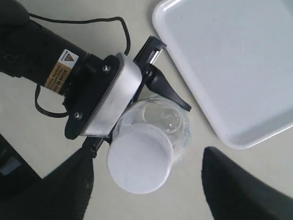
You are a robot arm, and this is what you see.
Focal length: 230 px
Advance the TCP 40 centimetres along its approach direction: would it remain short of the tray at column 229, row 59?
No.
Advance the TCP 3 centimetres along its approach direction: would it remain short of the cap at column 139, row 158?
No.
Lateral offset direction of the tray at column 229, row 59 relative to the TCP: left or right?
Right.
